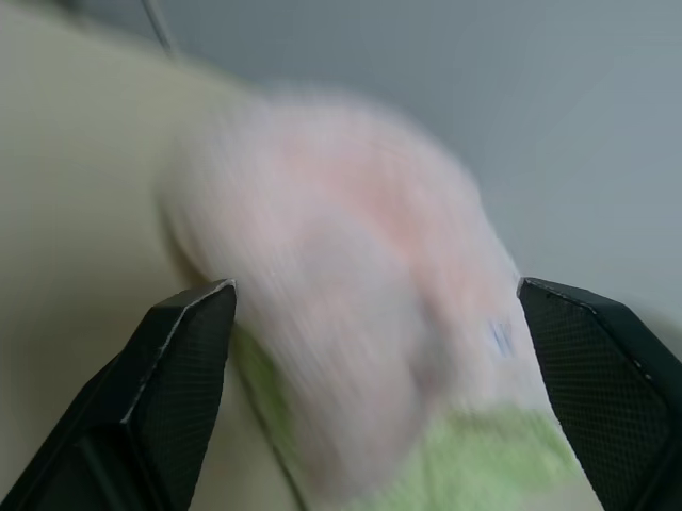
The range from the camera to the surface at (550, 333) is 91 mm.
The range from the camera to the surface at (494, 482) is 180 mm.
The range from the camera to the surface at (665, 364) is 64 mm.
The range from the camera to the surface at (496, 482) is 181 mm.
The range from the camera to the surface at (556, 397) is 88 mm.
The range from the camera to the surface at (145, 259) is 126 mm.
